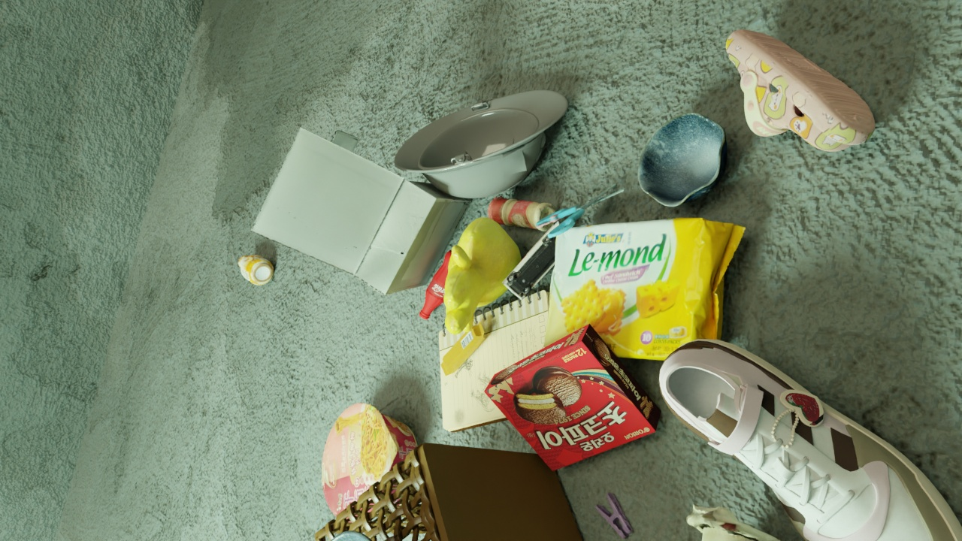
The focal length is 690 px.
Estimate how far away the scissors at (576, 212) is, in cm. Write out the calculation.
Edge pixels: (547, 233), (622, 188)
Physical span across the line of sight ≈ 11.2 cm
Span in the image = √((622 - 547)² + (233 - 188)²) = 87 px
Distance from the camera = focal length × physical span / span in the image = 690 × 11.2 / 87 = 88.8 cm
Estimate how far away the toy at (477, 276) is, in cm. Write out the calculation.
Edge pixels: (499, 224), (450, 334)
Physical span across the line of sight ≈ 16.6 cm
Span in the image = √((499 - 450)² + (334 - 224)²) = 120 px
Distance from the camera = focal length × physical span / span in the image = 690 × 16.6 / 120 = 95.5 cm
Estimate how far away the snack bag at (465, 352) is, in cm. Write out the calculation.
Edge pixels: (483, 328), (442, 370)
Physical span across the line of sight ≈ 8.5 cm
Span in the image = √((483 - 442)² + (370 - 328)²) = 59 px
Distance from the camera = focal length × physical span / span in the image = 690 × 8.5 / 59 = 99.4 cm
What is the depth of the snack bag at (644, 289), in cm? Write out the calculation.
Edge pixels: (549, 289), (723, 289)
Physical span across the line of sight ≈ 20.3 cm
Span in the image = 723 - 549 = 174 px
Distance from the camera = focal length × physical span / span in the image = 690 × 20.3 / 174 = 80.5 cm
